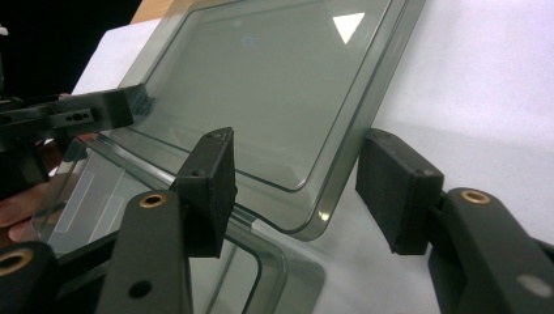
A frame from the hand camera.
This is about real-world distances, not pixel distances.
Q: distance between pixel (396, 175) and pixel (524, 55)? Straight line: 6.6 centimeters.
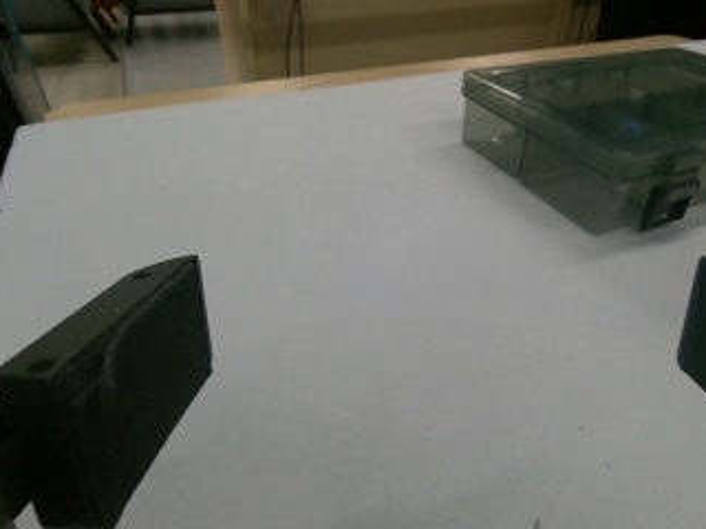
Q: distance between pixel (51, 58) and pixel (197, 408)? Straight line: 346.2 centimeters.
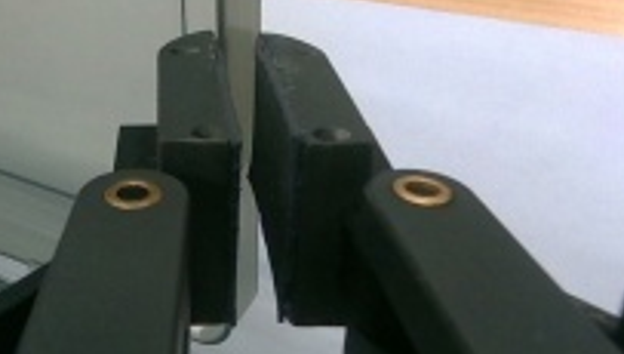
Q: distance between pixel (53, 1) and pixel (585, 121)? Straight line: 13.9 centimeters.
